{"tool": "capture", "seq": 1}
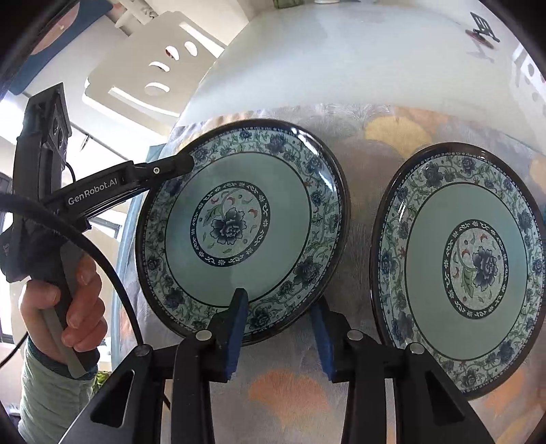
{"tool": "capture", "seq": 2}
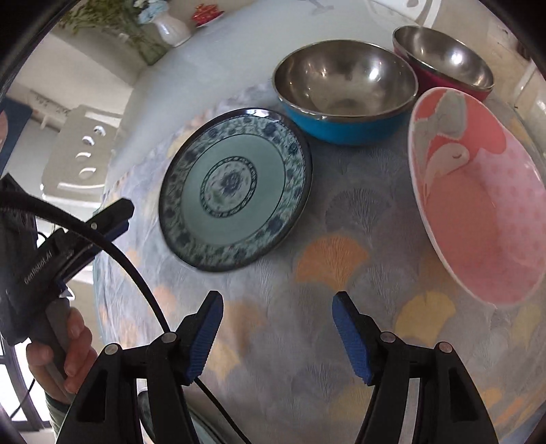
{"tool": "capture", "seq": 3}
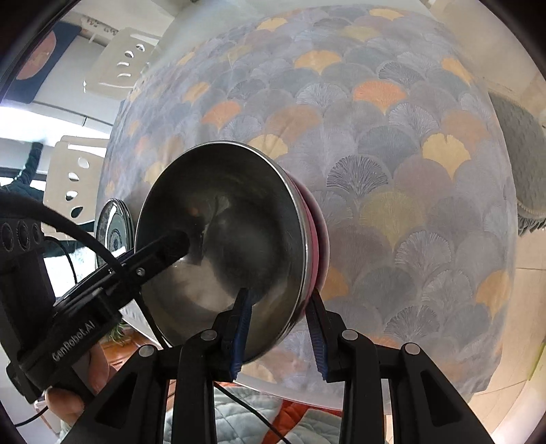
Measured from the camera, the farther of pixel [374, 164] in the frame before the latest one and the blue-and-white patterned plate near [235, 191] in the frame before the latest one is the blue-and-white patterned plate near [235, 191] in the frame before the latest one.
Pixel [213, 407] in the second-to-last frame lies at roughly 17.3 centimeters from the camera.
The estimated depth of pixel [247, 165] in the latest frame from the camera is 11.7 centimeters.
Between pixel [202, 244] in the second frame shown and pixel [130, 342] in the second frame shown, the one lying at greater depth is pixel [130, 342] in the second frame shown.
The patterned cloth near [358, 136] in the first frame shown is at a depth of 13.8 centimeters.
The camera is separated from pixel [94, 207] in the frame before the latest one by 39.2 centimeters.
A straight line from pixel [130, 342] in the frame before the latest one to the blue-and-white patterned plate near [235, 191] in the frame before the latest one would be 26.4 centimeters long.
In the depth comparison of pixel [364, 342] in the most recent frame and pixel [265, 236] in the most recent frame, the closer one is pixel [364, 342] in the most recent frame.
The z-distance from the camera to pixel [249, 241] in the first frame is 14.1 centimeters.
